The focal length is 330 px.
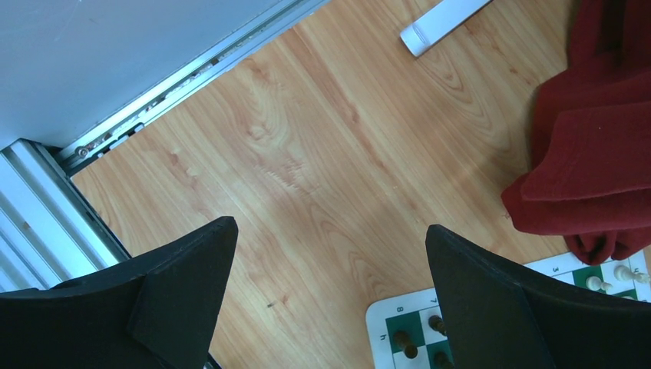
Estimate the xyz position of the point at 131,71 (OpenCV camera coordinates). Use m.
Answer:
(-0.195, -0.114, 0.320)

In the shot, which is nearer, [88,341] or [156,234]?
[88,341]

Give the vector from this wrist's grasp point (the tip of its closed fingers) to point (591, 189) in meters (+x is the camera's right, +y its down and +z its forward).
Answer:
(0.141, -0.018, 0.028)

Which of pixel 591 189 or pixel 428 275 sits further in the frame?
pixel 428 275

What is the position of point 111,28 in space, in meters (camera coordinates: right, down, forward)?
(-0.175, -0.127, 0.261)

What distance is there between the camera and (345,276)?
1.108ft

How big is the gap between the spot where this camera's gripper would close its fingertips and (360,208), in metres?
0.195

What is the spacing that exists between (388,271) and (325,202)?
9.7cm

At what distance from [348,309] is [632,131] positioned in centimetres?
26.5

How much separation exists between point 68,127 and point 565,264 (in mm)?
549

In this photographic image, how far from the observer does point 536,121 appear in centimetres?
34.9

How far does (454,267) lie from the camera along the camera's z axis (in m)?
0.115

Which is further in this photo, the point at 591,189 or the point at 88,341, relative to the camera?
the point at 591,189

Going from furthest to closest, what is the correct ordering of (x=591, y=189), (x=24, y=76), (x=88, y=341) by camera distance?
(x=24, y=76) → (x=591, y=189) → (x=88, y=341)

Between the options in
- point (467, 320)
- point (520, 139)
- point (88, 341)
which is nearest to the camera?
point (88, 341)

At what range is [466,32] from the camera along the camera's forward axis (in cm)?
36.3

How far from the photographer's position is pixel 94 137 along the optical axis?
13.98 inches

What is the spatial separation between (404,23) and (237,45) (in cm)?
18.8

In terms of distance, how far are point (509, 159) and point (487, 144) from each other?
0.031m

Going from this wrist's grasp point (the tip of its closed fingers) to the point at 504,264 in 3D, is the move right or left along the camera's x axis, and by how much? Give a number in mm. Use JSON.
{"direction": "right", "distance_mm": 52}

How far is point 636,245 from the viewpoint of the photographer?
327 mm

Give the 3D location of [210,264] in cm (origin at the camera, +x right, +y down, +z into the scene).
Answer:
(-4.4, 2.8, 12.0)

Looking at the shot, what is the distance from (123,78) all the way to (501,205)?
413 millimetres

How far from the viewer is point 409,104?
353 mm

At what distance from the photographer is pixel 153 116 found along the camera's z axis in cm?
35.8

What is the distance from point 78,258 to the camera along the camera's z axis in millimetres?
306

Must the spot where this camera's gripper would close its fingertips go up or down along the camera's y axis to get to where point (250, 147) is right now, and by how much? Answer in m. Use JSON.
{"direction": "up", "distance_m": 0.058}
